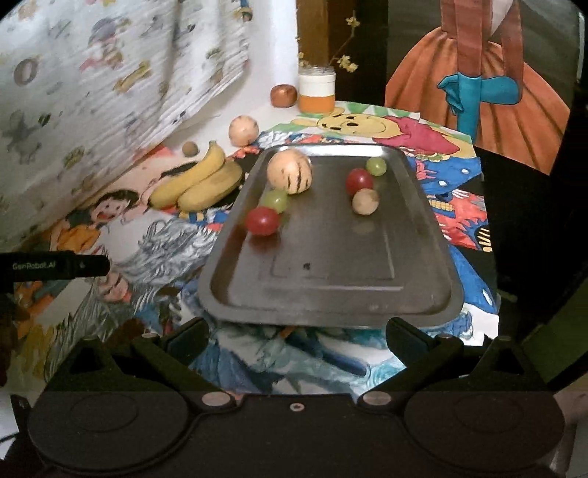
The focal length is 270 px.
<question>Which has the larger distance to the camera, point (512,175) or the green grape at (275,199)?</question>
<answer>Point (512,175)</answer>
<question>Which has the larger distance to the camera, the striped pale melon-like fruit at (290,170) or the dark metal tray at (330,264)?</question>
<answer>The striped pale melon-like fruit</answer>
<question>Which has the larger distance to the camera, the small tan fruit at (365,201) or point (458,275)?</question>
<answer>The small tan fruit at (365,201)</answer>
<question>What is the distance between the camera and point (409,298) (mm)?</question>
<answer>198 millimetres</answer>
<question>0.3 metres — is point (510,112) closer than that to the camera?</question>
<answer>Nope</answer>
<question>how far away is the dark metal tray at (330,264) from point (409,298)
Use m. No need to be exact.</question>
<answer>0.07 metres</answer>
